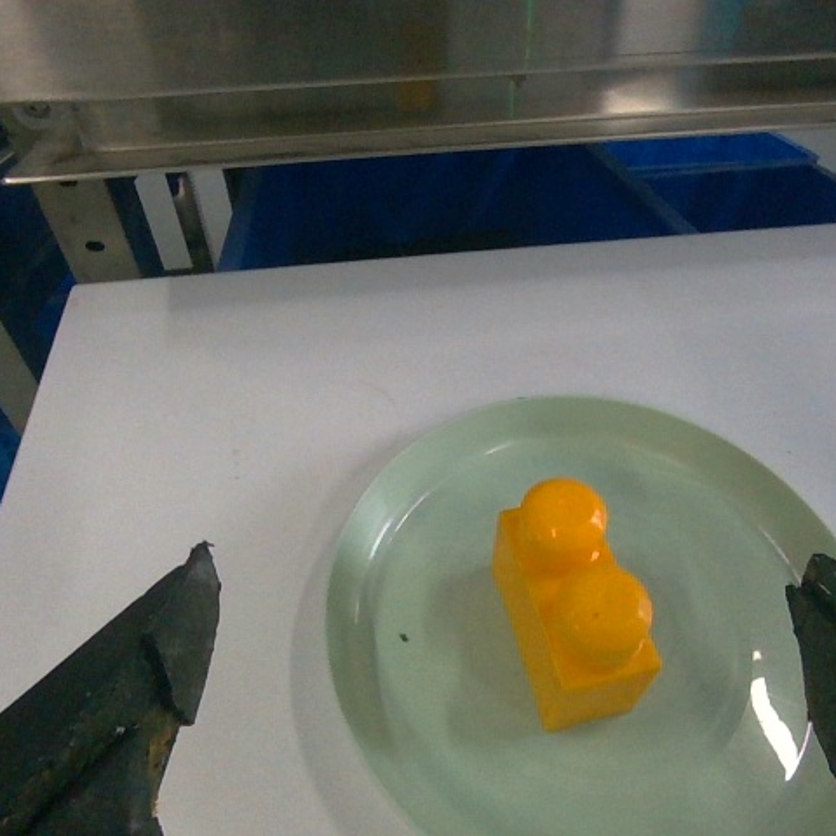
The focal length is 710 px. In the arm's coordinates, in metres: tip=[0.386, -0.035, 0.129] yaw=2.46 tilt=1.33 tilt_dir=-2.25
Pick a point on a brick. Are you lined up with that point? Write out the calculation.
Brick: pixel (577, 612)
Going straight down, the gripper lands: below the image
Error right in the image: about 0.026 m
Error up in the image: about 0.047 m
Image right, in the arm's axes = (cos(yaw), sin(yaw)) = (cos(2.46), sin(2.46)) = (-0.777, 0.630)
Image up, in the arm's axes = (-sin(yaw), cos(yaw)) = (-0.630, -0.777)
Move = error right * image right + error up * image up = 0.026 * (-0.777, 0.630) + 0.047 * (-0.630, -0.777) = (-0.050, -0.020) m
Goal = tip + move = (0.386, -0.035) + (-0.050, -0.020) = (0.336, -0.055) m
Length of the move = sqrt((-0.050)^2 + (-0.020)^2) = 0.054 m
Lined up (within 0.02 m)? 0.054 >= 0.02, so no
